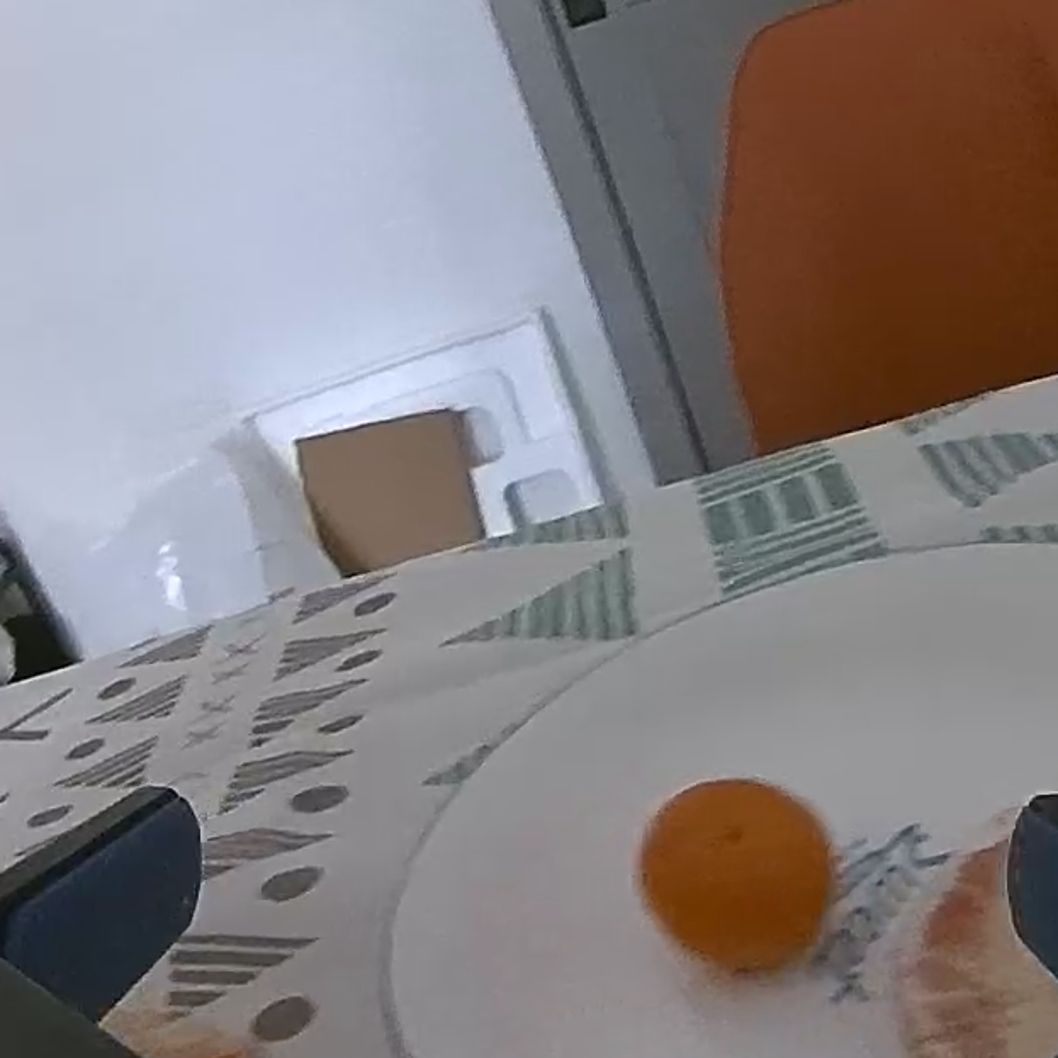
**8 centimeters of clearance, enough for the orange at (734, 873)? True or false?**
true

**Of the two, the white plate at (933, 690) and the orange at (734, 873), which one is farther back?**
white plate

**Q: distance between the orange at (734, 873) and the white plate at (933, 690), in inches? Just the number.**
3.3

